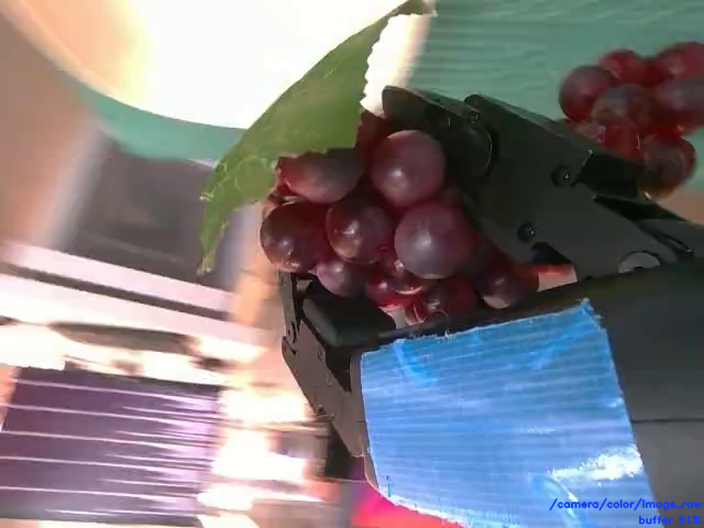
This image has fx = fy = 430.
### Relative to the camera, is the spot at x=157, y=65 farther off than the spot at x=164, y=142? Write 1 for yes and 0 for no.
0

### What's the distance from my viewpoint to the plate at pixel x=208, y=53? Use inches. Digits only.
12.6

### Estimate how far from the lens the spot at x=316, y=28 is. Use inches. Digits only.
11.8

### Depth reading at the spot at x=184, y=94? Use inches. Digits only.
12.9

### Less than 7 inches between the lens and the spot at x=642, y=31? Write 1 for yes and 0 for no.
0

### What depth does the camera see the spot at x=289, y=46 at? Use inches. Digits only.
12.4

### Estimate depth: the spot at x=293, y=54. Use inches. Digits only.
12.6

